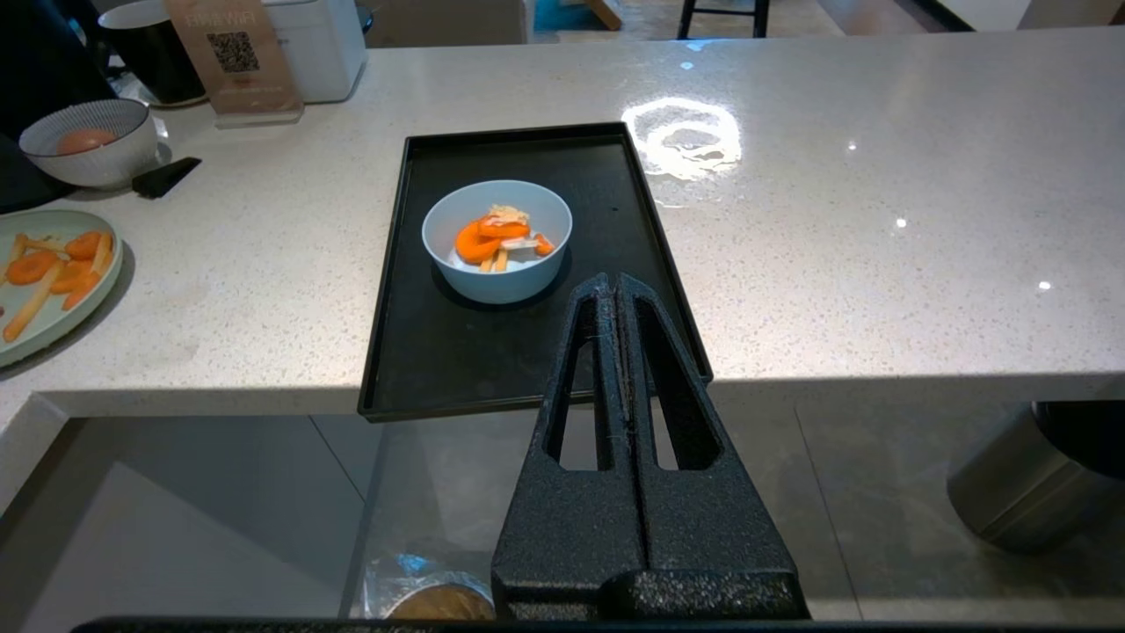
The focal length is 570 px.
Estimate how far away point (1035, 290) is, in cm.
48.8
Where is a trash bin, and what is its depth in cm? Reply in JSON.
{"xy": [427, 590], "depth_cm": 84.7}
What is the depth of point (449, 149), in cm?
63.0
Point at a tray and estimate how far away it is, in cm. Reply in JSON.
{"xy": [439, 351], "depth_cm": 43.9}
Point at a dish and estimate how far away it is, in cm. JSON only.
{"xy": [497, 240], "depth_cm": 48.7}
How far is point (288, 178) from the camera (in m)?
0.612
